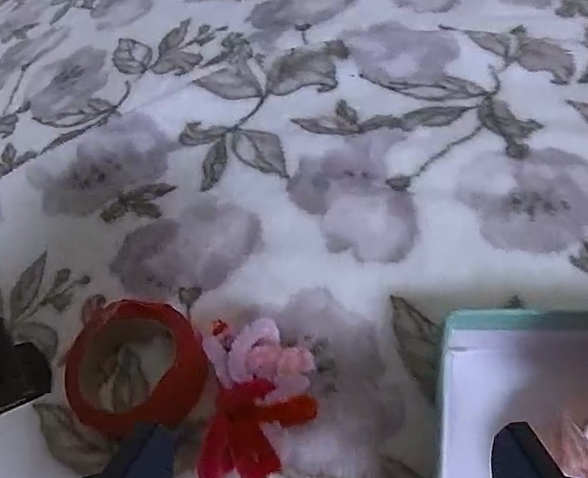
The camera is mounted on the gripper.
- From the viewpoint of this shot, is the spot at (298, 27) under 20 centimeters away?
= nope
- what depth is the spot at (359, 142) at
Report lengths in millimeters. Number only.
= 238
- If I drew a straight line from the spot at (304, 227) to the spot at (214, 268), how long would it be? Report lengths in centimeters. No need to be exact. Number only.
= 4
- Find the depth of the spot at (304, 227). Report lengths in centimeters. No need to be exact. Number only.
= 22
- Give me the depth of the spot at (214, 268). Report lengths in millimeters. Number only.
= 215
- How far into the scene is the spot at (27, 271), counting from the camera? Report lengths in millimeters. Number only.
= 233
